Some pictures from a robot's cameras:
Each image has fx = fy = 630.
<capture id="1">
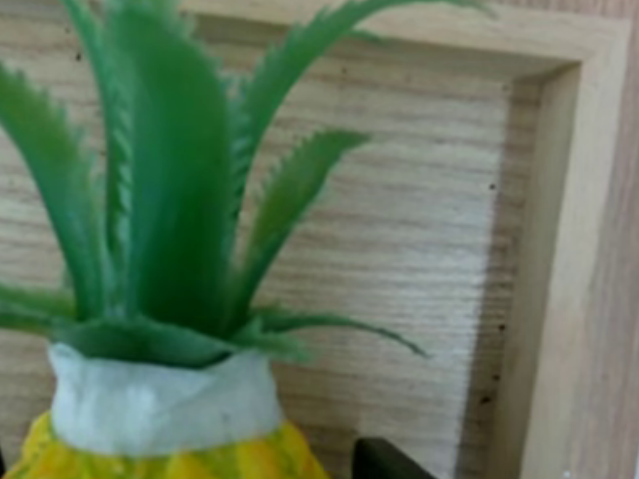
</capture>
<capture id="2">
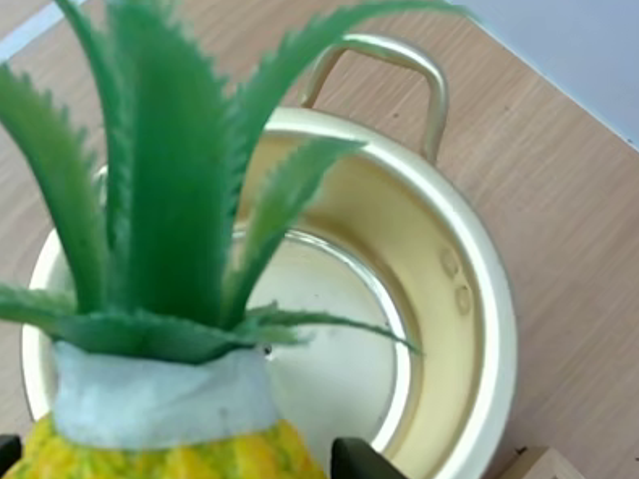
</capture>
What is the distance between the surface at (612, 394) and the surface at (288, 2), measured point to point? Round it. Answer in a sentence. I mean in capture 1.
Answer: From the surface at (612, 394) to the surface at (288, 2) it is 11 cm.
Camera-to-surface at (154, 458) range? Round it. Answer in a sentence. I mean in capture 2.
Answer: The estimated depth of the surface at (154, 458) from the camera is 8 cm.
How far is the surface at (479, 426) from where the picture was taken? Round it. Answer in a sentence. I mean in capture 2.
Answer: The z-distance from the camera to the surface at (479, 426) is 20 cm.
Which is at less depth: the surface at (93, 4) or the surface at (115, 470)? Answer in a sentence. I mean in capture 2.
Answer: Between the surface at (93, 4) and the surface at (115, 470), the one that comes first in depth is the surface at (115, 470).
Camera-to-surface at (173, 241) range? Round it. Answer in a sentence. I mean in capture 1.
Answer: Measured from the camera, the surface at (173, 241) is 8 cm away.
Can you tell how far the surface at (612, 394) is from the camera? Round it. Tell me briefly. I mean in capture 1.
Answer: The camera depth at the surface at (612, 394) is 14 cm.
